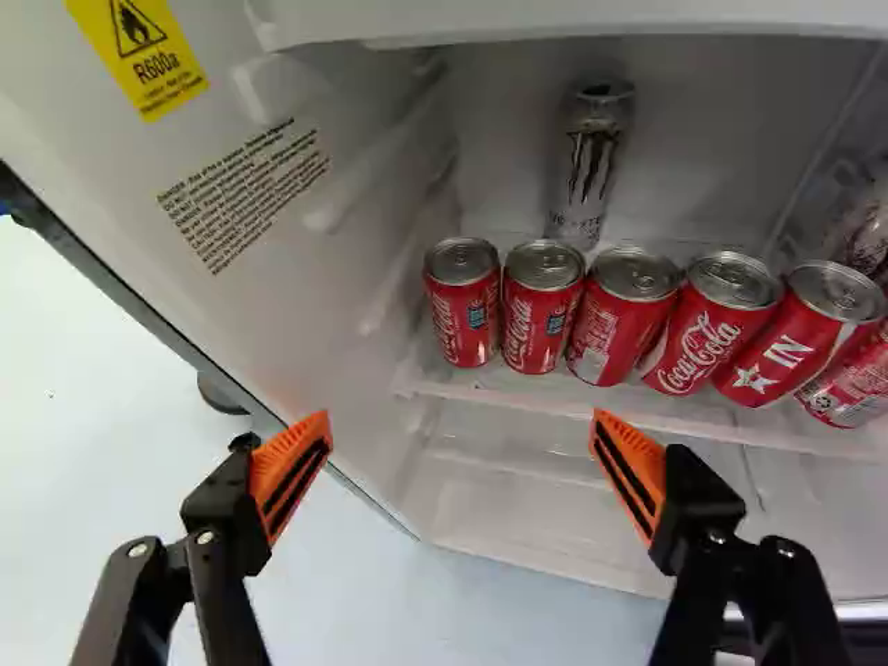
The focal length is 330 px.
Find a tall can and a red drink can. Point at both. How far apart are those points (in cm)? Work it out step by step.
Tall can: at (461, 269), depth ~ 23.3 cm
Red drink can: at (830, 311), depth ~ 18.5 cm
Offset in the image plane ~ 21.4 cm
Depth offset = 23.3 - 18.5 = 4.8 cm
Total distance = sqrt(offset in the image plane**2 + depth offset**2) = sqrt(21.4**2 + 4.8**2) = 21.9 cm
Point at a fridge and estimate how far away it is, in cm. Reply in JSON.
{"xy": [254, 200], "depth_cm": 13.6}
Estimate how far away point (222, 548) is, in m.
0.101
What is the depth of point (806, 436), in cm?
23.9
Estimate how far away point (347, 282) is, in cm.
21.1
